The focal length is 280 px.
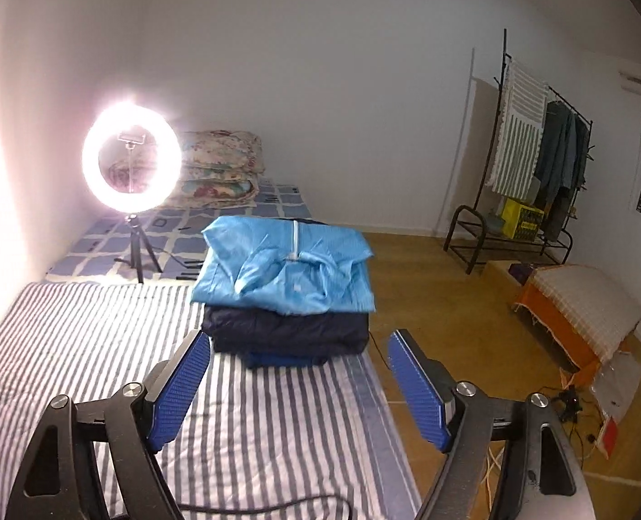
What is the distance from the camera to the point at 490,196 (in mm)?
1868

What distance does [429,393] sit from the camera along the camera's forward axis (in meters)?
0.084

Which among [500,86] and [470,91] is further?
[470,91]

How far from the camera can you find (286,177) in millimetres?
1733

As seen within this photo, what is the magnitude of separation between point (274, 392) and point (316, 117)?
62.08 inches

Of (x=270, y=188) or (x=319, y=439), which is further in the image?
(x=270, y=188)

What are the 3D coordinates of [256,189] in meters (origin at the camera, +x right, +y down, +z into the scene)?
(-0.294, -0.328, 1.258)

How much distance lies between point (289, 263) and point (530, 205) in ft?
7.007

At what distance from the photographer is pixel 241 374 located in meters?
0.495

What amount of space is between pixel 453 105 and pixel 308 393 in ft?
6.896

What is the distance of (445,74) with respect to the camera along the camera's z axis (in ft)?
5.100

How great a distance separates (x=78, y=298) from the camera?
21.85 inches

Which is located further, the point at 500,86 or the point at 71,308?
the point at 500,86

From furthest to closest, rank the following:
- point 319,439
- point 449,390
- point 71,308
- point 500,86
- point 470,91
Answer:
point 470,91
point 500,86
point 71,308
point 319,439
point 449,390

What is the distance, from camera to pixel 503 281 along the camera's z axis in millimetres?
1497

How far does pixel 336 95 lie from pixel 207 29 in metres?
0.911

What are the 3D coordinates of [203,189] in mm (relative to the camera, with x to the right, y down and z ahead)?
(-521, -317, 1154)

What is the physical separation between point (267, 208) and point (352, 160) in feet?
2.543

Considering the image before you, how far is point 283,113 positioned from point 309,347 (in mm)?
1489

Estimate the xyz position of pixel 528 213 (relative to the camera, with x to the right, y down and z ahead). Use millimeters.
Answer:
(1588, -347, 1691)

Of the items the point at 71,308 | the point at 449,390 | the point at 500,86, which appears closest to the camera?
the point at 449,390

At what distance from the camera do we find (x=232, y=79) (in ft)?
4.405

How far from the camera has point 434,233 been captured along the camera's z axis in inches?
86.41
